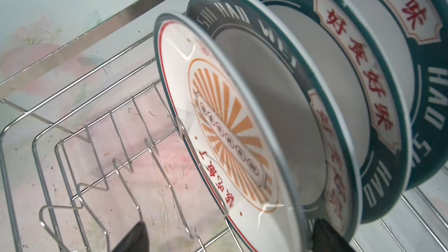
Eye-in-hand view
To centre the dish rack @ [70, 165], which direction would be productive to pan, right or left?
left
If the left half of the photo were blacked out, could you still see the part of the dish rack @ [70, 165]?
no
